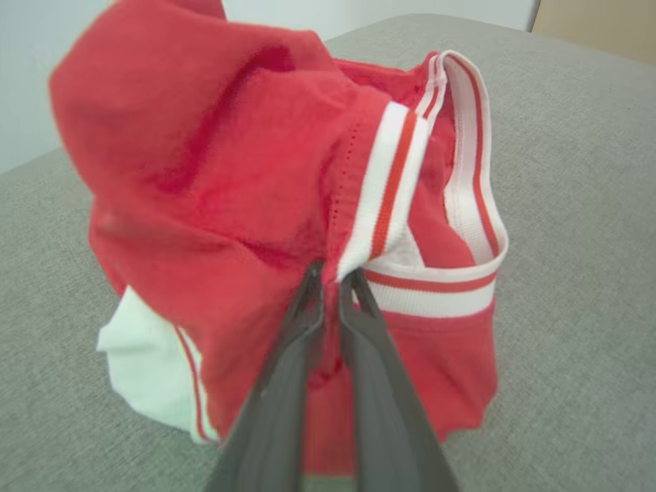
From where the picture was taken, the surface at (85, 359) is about 13.3 cm away.
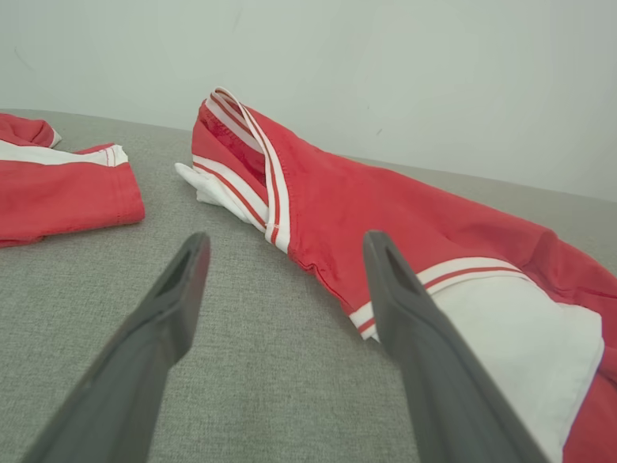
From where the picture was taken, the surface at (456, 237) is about 30.1 cm away.
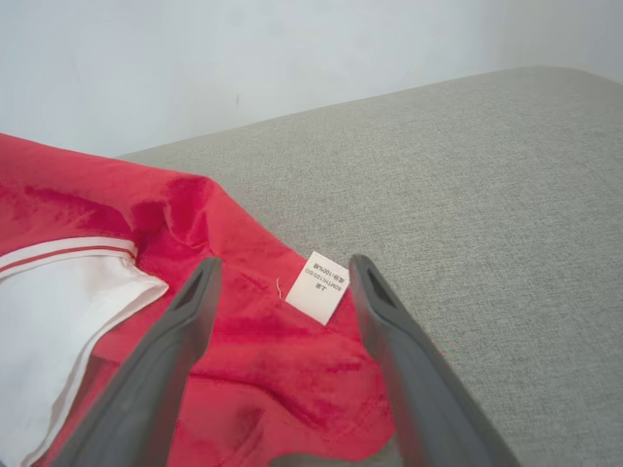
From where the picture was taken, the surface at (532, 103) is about 32.7 cm away.
